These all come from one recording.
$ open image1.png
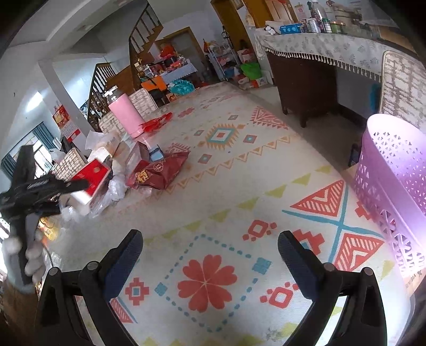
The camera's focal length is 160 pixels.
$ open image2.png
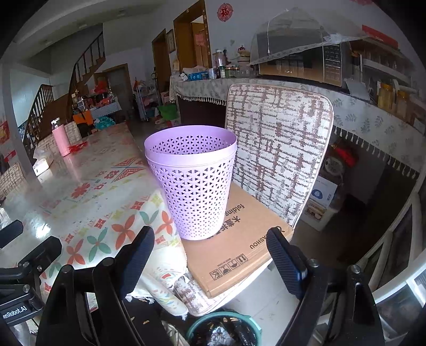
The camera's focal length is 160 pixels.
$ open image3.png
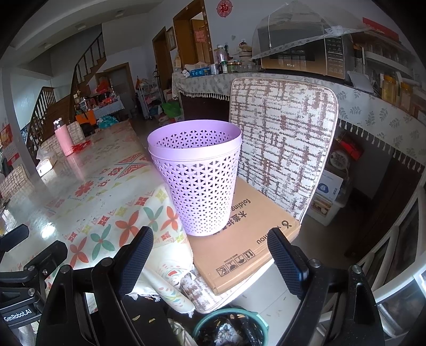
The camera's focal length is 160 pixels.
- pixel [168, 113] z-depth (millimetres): 2977
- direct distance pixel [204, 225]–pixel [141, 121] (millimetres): 4182
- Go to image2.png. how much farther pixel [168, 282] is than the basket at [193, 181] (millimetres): 91
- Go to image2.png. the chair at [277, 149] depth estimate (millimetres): 484
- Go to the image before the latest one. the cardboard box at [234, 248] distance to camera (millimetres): 406
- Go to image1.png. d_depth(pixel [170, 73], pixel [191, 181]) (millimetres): 2084
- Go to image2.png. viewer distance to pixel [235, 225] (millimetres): 468
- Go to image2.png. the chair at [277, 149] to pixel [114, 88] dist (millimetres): 5184
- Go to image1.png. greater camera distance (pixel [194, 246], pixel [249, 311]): pixel [194, 246]
